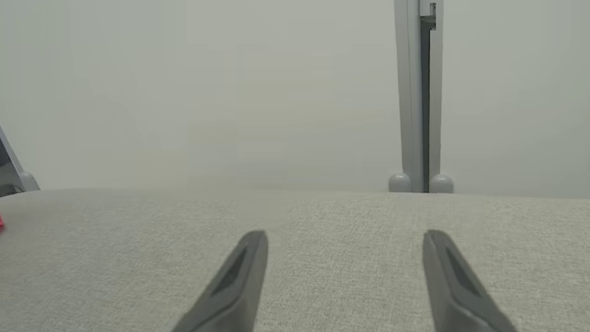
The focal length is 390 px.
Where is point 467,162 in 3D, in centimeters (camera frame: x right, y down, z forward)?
(28.2, -0.7, 60.8)

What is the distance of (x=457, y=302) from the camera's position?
0.240 feet

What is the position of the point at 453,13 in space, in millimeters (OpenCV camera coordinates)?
(218, -210, 534)

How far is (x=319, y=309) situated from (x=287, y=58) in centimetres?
51.8

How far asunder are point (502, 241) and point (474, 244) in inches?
0.77

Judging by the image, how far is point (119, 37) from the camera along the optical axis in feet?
2.52

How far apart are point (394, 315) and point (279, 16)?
0.55 m

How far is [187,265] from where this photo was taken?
10.65 inches

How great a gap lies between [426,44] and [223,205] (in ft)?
1.30

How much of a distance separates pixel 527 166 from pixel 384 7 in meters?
0.33

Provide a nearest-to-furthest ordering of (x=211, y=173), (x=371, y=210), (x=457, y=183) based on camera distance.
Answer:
1. (x=371, y=210)
2. (x=457, y=183)
3. (x=211, y=173)

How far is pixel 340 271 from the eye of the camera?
235mm

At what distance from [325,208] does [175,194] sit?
0.18 meters

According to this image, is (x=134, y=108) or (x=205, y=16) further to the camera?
(x=134, y=108)

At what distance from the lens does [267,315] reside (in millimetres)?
208

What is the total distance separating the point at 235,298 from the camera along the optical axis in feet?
0.26

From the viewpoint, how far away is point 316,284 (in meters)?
0.23

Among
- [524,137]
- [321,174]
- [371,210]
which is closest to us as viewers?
[371,210]

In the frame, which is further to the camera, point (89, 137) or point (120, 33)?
point (89, 137)

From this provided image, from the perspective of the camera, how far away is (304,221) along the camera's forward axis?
31.0 centimetres

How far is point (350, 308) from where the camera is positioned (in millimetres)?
201

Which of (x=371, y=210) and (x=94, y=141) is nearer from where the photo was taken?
(x=371, y=210)

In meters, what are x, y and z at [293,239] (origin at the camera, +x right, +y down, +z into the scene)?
(-0.001, 0.054, 0.282)
